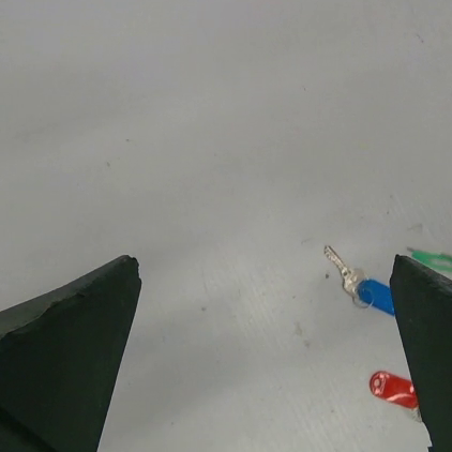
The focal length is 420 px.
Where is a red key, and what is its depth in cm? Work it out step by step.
Location: (397, 390)
Opposite edges: (390, 402), (399, 377)
Size in the image = √((399 − 390)² + (402 − 377)²) = 27 px
Real size ≈ 2.3 cm
Depth = focal length × real size / size in the image = 420 × 2.3 / 27 = 35.8 cm
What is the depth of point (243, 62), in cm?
40.0
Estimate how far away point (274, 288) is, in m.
0.36
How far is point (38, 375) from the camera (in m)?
0.08
